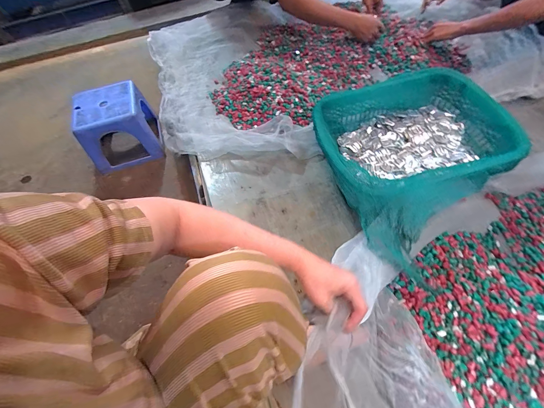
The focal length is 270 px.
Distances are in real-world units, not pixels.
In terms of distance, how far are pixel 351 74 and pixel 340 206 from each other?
23.25 inches

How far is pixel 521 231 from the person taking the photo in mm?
666

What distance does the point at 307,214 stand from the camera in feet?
2.441

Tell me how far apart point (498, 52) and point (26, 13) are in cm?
244.1

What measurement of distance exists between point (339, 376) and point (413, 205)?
34.4 cm

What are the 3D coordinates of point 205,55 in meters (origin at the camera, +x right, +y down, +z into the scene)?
(-0.279, -0.626, 1.133)

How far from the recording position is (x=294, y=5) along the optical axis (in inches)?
45.85

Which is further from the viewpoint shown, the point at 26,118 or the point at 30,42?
the point at 30,42

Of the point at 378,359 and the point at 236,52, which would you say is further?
the point at 236,52

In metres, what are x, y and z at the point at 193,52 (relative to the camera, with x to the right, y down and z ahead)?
(-0.330, -0.636, 1.128)

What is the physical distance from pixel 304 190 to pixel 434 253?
0.360 metres

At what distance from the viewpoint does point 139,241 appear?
0.873 feet

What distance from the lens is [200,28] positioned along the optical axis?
3.798ft

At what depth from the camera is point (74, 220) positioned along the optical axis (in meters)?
0.208

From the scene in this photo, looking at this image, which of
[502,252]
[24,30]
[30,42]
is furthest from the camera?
[24,30]

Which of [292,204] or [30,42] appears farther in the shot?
[30,42]

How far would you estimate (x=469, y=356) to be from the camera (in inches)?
20.77

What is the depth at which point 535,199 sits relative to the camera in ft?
2.284

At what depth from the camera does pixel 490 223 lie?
0.693 meters

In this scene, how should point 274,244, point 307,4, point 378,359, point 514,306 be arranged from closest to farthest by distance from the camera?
1. point 274,244
2. point 378,359
3. point 514,306
4. point 307,4

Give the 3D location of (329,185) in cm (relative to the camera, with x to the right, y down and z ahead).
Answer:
(16.8, -5.5, 78.9)

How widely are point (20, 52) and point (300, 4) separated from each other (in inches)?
58.22

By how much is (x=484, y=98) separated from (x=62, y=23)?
221.0cm
